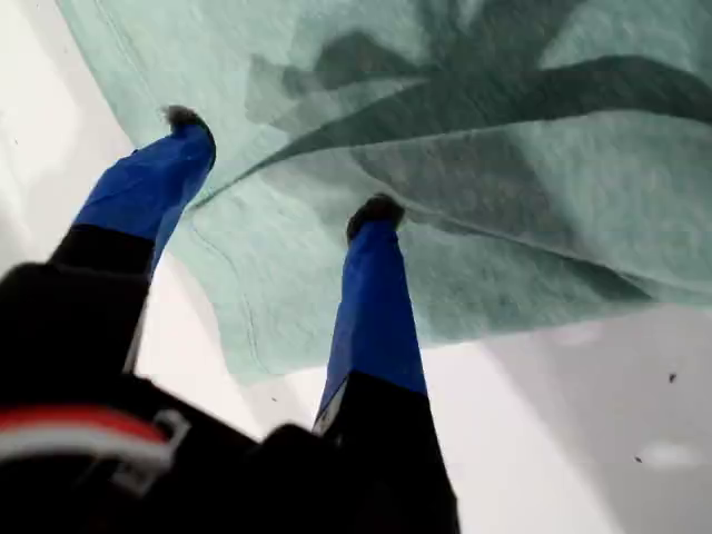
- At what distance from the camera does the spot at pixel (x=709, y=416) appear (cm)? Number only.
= 13.7
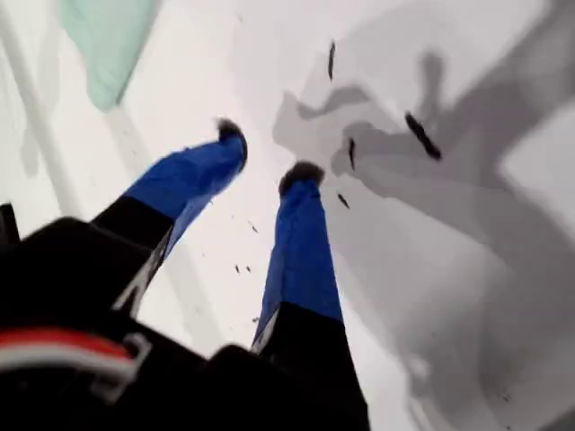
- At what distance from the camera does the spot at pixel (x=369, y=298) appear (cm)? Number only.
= 17.1
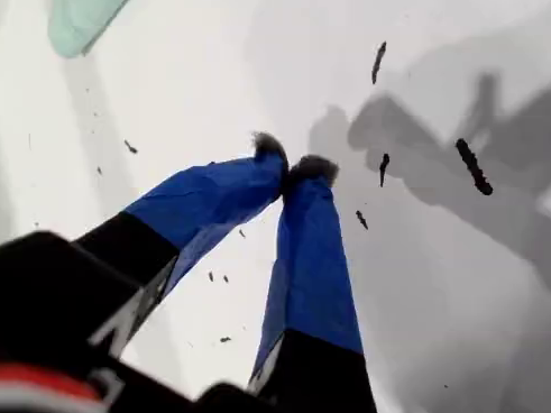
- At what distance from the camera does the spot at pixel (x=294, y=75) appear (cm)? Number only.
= 17.2
